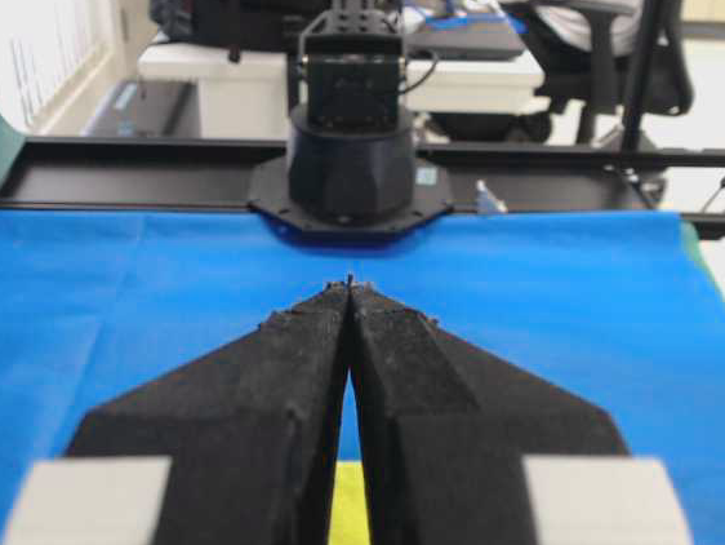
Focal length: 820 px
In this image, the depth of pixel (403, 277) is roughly 74.3 cm.
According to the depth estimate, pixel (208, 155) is 96.1 cm from the camera.
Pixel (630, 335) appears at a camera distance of 67.3 cm.
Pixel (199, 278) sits 73.1 cm from the camera.
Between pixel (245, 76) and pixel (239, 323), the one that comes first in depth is pixel (239, 323).
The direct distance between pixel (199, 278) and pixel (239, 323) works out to 8.3 cm.
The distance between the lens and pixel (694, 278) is 75.3 cm.
